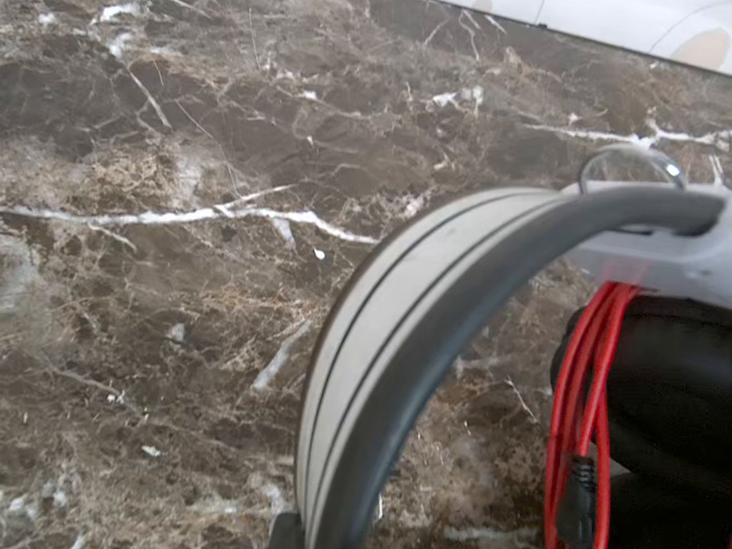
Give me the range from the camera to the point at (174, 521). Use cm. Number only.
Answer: 15.8
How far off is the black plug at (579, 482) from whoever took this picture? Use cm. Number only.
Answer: 15.4
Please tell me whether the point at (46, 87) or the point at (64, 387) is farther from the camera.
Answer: point at (46, 87)
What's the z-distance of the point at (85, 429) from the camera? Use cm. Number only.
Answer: 16.1
